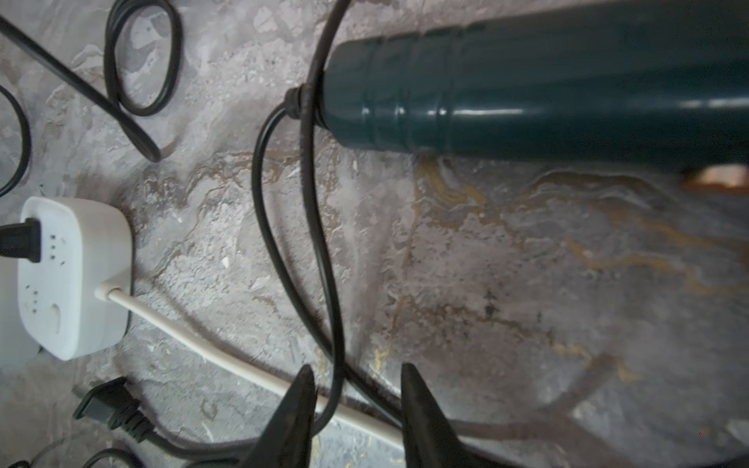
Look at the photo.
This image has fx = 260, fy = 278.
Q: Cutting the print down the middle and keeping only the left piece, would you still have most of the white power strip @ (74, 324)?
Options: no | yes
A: yes
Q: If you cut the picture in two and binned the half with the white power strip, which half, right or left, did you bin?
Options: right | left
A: left
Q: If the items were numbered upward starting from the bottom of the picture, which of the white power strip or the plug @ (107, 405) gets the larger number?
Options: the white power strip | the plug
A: the white power strip
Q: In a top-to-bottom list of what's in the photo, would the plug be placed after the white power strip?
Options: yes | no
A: yes
